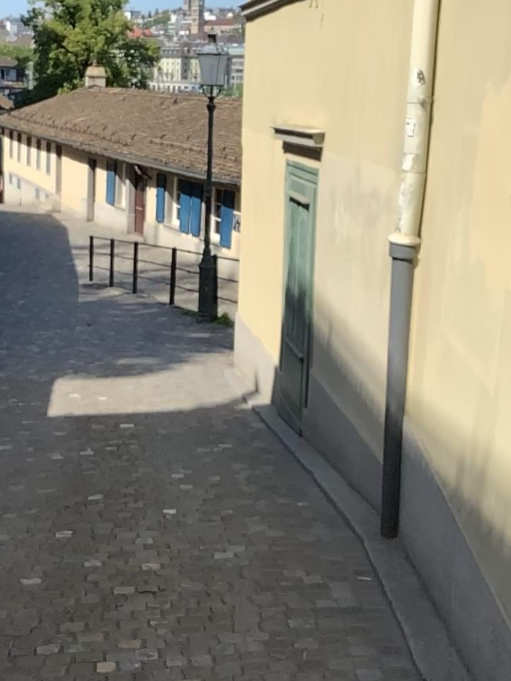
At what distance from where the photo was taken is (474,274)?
378 cm

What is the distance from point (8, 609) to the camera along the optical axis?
4.39 meters

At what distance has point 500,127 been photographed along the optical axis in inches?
137

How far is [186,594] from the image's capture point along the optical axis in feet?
15.0

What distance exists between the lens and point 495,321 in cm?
349

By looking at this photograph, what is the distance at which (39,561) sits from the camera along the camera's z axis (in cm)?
499
